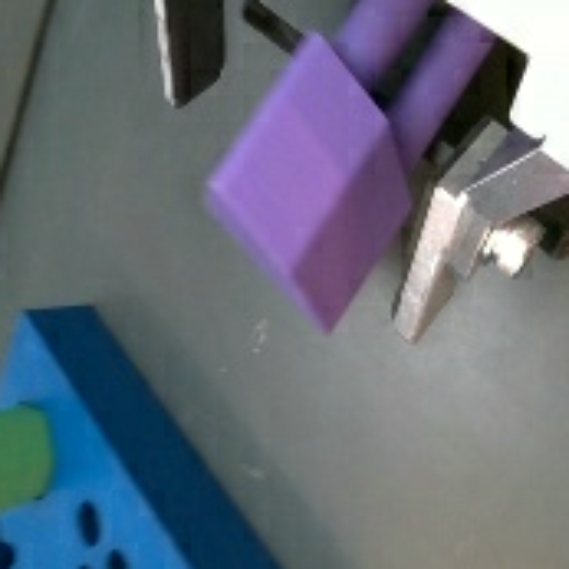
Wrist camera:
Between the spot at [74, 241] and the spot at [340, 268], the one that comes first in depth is the spot at [340, 268].
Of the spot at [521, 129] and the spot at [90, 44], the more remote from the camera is the spot at [90, 44].
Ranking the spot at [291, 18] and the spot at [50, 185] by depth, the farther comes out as the spot at [50, 185].
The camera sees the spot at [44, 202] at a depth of 14 inches.
